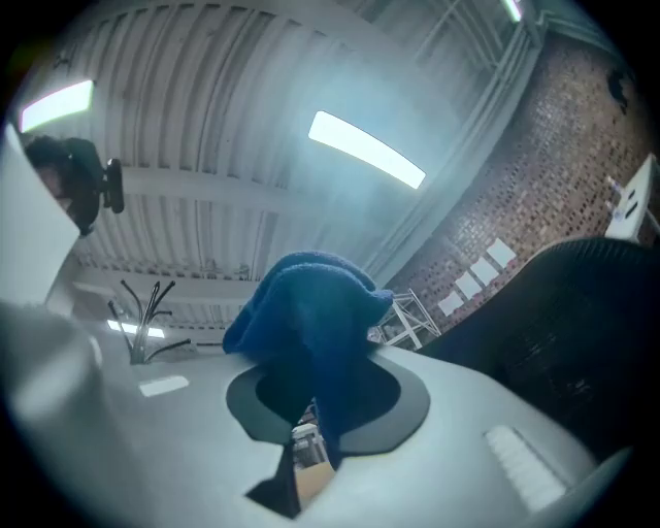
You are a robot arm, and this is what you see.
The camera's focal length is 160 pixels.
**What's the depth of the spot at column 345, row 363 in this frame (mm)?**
73 mm

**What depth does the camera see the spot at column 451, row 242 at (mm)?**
1742 mm

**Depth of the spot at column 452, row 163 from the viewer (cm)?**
139.6 cm

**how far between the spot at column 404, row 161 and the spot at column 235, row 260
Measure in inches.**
91.4 in

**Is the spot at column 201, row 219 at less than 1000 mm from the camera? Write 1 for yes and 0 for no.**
0

